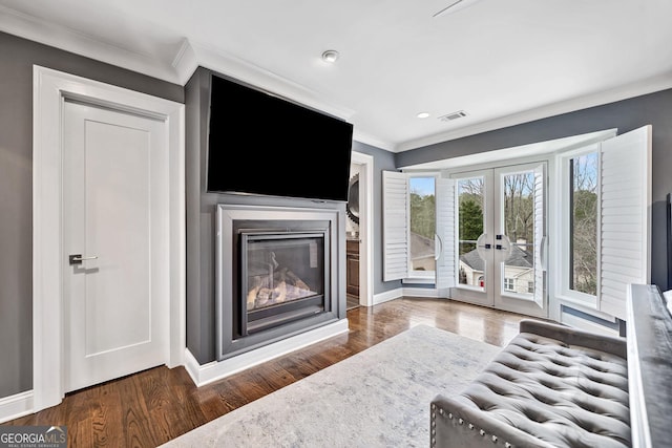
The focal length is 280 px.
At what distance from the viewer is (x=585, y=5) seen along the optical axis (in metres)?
1.67

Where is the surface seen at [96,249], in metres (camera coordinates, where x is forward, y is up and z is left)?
(2.11, -0.19, 1.79)

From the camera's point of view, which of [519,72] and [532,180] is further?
[532,180]

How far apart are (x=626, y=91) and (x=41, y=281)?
4.91m

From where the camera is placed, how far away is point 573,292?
3.45 metres

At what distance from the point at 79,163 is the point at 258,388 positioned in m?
2.10

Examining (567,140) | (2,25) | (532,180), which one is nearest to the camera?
(2,25)

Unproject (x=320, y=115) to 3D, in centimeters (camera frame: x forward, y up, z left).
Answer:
(271, 104, 15)

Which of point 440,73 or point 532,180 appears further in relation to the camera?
point 532,180

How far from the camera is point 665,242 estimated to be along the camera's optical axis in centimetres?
239

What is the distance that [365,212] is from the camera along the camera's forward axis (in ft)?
13.7

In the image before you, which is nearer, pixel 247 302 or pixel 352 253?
pixel 247 302

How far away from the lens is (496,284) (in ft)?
13.6

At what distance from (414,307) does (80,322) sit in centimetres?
366

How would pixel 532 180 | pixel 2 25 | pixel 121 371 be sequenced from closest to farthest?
pixel 2 25, pixel 121 371, pixel 532 180

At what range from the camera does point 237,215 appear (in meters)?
2.31

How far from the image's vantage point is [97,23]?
183cm

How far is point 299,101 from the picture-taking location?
2.74 meters

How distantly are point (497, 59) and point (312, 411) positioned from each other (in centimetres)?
290

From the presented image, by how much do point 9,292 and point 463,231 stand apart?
495 cm

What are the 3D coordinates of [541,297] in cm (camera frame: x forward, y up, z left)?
(363, -95, -264)

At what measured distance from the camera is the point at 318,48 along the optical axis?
82.7 inches

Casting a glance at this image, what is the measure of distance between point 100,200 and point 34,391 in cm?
129
